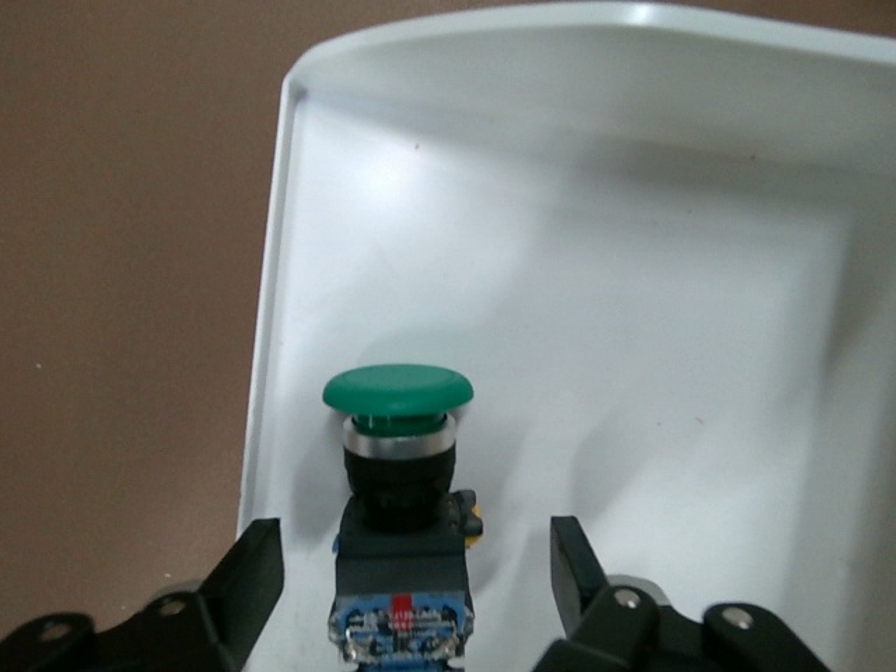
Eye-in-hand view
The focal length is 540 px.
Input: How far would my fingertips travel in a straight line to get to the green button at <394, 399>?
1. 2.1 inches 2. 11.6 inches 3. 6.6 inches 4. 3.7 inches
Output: 1
